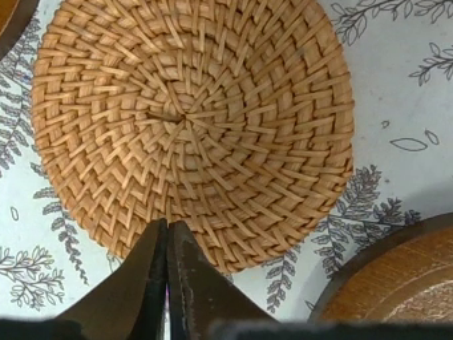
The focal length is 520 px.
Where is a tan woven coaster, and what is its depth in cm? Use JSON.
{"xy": [194, 92], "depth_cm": 15.0}
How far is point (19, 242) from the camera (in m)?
0.182
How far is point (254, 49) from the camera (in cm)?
14.3
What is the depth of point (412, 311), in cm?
14.2
